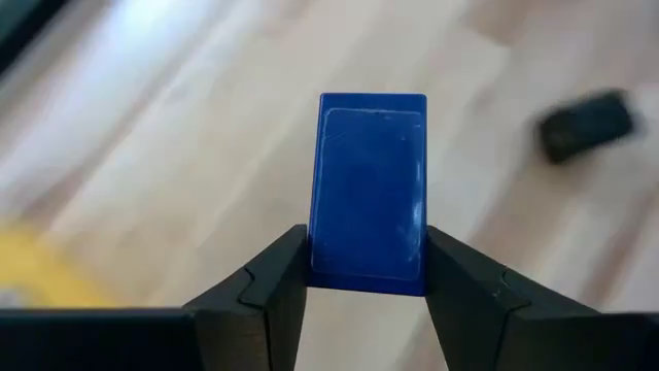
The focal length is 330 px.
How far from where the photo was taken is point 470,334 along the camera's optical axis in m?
0.073

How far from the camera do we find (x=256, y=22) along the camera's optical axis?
232 millimetres

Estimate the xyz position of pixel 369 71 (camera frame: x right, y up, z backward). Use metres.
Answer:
(0.025, 0.079, -0.225)

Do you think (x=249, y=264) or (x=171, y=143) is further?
(x=171, y=143)

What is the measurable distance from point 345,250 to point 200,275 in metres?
0.140

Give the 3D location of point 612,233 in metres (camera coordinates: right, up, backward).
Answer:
(0.175, -0.028, -0.206)

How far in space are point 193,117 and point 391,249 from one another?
0.583 ft

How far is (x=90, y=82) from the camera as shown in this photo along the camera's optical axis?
0.224 m

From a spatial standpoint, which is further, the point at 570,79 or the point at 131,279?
the point at 570,79

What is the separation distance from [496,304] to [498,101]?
19.5 cm

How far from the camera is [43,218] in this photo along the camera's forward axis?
208 mm

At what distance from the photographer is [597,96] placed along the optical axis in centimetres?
18.8

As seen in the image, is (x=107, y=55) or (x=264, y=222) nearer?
(x=264, y=222)

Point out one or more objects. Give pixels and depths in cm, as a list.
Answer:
- flat blue block (370, 190): 9.8 cm

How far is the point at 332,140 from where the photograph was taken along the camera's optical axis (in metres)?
0.102

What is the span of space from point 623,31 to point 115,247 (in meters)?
0.368

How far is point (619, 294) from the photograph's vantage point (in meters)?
0.199

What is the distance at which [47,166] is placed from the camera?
0.701 feet
